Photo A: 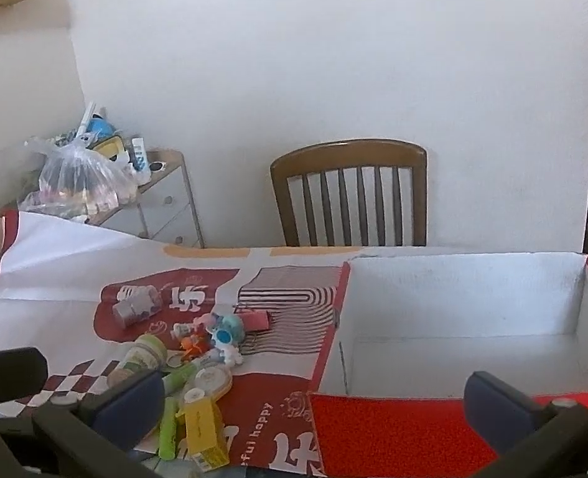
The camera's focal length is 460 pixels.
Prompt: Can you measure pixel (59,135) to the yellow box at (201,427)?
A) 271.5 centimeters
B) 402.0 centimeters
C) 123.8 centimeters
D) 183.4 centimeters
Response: C

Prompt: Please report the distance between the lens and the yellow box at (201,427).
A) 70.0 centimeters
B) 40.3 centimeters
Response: B

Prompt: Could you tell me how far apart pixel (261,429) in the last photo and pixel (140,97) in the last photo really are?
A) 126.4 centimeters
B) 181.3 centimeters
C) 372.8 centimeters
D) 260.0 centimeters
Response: A

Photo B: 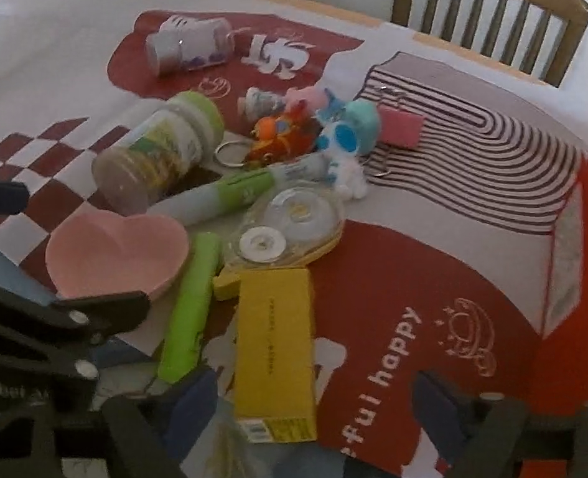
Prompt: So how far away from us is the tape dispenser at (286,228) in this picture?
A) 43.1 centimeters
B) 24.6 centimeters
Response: B

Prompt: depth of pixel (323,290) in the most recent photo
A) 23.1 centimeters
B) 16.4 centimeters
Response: A

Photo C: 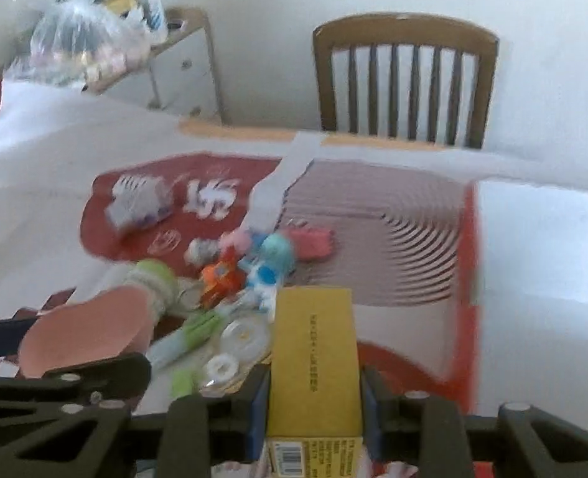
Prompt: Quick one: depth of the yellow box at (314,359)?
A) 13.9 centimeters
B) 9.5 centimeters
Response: A

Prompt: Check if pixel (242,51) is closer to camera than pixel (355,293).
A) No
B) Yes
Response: A

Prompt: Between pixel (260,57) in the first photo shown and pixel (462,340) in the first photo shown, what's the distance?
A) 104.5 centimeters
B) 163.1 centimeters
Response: A

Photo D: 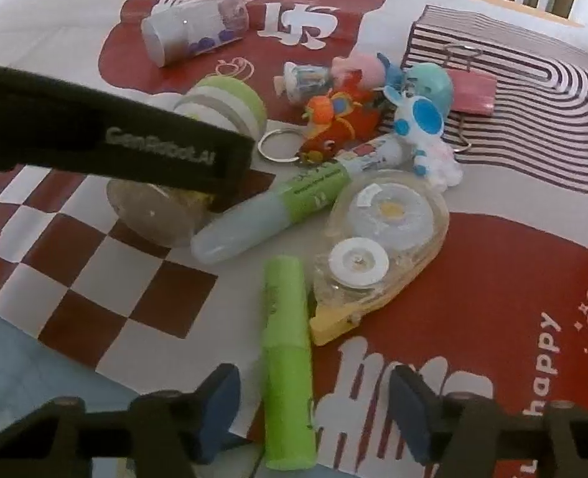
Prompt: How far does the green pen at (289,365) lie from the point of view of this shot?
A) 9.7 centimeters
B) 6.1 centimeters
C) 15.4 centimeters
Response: C

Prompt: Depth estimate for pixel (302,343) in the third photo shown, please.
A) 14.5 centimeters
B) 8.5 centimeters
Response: A

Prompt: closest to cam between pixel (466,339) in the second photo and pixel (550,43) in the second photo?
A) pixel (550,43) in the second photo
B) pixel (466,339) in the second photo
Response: B

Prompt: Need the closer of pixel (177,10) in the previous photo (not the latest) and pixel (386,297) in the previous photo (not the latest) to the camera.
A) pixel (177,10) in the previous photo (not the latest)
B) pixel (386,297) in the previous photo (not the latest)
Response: B

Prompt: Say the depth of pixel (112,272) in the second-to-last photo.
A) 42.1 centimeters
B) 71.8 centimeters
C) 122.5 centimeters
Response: A

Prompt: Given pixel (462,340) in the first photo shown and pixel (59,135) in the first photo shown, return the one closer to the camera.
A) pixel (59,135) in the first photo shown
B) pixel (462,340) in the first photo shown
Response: B

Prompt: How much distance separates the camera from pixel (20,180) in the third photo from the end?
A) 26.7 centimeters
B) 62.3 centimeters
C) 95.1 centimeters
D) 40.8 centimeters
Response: A

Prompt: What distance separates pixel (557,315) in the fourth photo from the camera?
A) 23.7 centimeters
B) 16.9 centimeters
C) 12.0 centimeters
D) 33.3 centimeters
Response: B

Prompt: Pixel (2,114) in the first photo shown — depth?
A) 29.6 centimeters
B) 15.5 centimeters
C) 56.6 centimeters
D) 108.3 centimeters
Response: D

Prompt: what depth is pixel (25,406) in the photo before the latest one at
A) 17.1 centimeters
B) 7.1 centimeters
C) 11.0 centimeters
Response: C

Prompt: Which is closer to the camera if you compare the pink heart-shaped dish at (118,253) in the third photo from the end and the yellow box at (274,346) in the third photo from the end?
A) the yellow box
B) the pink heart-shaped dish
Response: A

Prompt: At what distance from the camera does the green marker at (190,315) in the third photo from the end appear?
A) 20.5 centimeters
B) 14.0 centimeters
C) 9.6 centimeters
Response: A

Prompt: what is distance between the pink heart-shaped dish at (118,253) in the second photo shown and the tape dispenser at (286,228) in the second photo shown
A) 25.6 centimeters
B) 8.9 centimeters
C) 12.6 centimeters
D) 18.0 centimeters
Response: B

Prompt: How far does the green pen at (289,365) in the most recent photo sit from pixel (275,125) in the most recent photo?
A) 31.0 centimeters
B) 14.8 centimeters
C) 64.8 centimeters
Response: B

